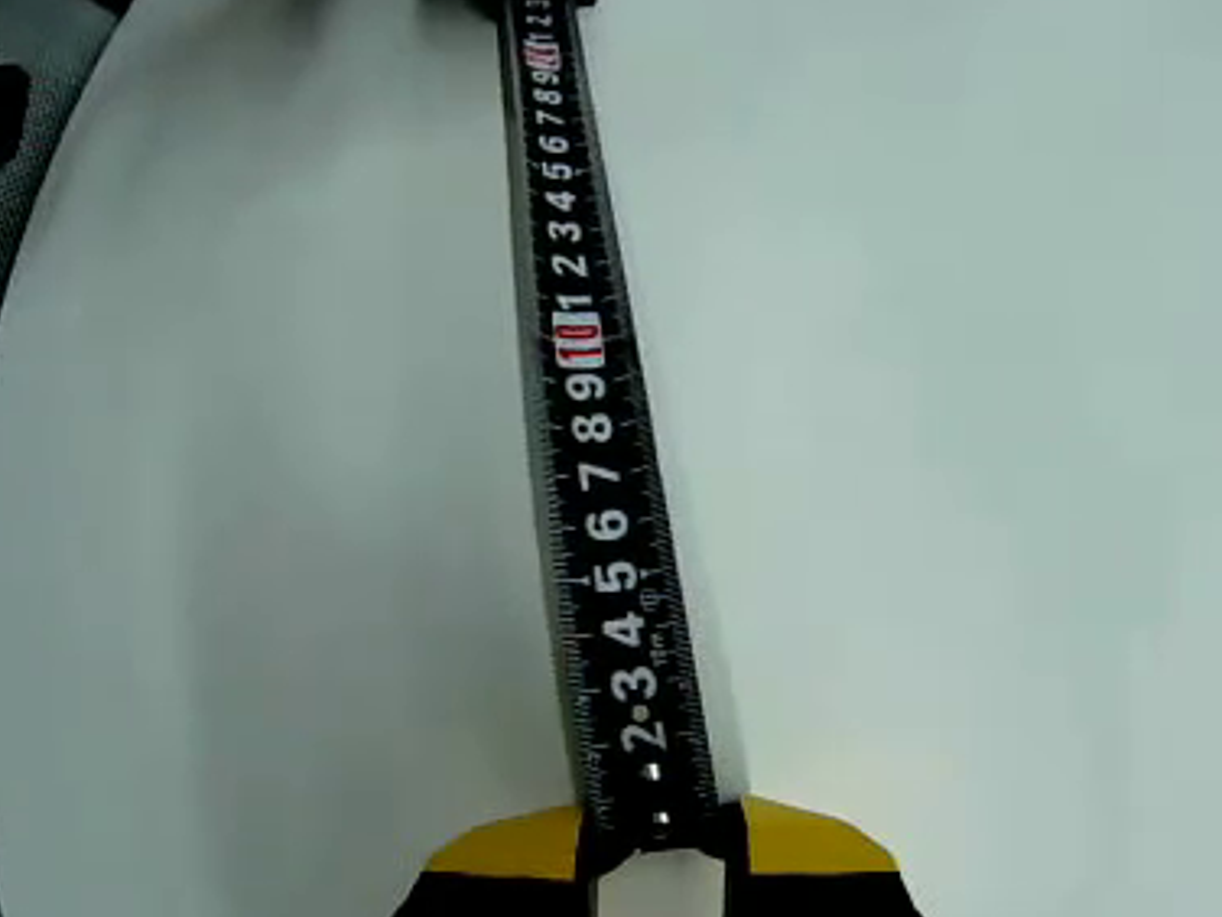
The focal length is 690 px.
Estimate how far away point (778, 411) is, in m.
0.150
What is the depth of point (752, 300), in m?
0.158
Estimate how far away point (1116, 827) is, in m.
0.121
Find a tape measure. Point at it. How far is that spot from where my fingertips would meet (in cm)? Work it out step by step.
Where the fingertips would meet: pixel (682, 778), depth ≈ 12.5 cm
Tape measure: pixel (622, 619), depth ≈ 11.4 cm
Forward = object depth - fingertip depth = 11.4 - 12.5 = -1.1 cm
Right of the fingertips ≈ -1.1 cm
Down from the fingertips ≈ -3.6 cm
Total distance = √(forward² + right² + down²) = √((-1.1)² + (-1.1)² + (-3.6)²) = 3.9 cm
